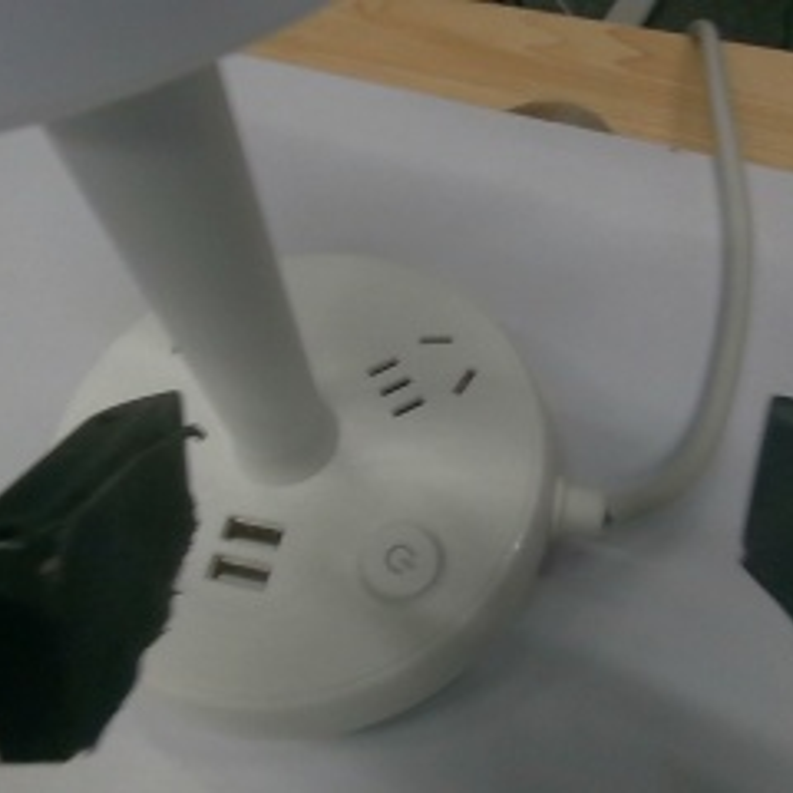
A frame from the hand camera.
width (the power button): 1.6 cm.
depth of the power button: 14.3 cm.
